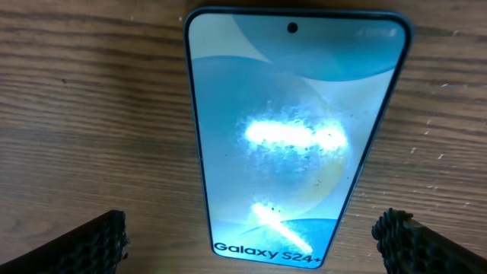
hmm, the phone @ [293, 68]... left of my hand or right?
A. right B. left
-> A.
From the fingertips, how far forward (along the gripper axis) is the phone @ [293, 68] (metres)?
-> 0.019 m
